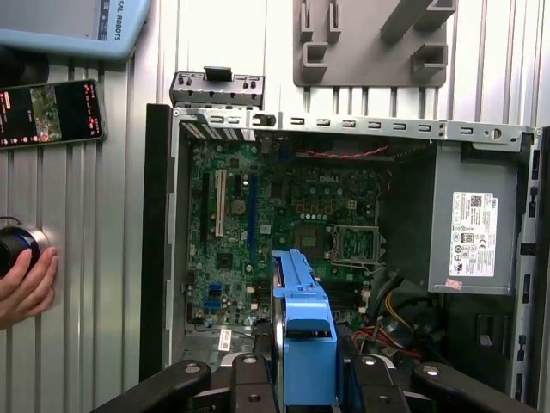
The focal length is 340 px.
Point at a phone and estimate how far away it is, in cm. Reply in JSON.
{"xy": [48, 114], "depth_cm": 44.3}
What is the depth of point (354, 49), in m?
0.456
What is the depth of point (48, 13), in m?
0.424
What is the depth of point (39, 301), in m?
0.450
